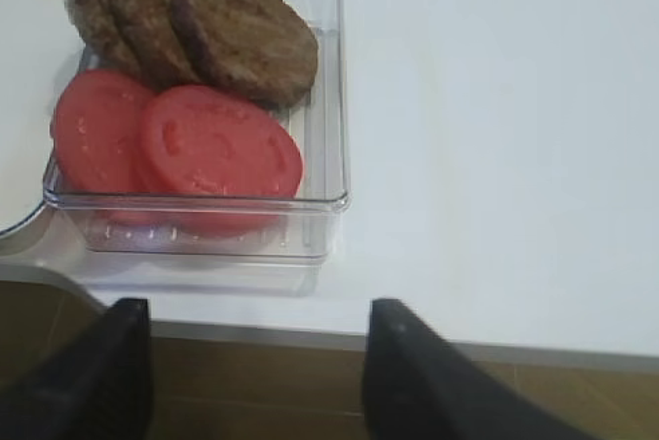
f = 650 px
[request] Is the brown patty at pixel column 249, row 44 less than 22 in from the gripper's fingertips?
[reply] Yep.
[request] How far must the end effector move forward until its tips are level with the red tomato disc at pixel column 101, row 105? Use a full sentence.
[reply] The gripper's remaining advance to be level with the red tomato disc at pixel column 101, row 105 is 206 mm.
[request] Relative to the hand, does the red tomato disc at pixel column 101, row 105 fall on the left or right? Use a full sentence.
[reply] With the gripper as reference, the red tomato disc at pixel column 101, row 105 sits to the left.
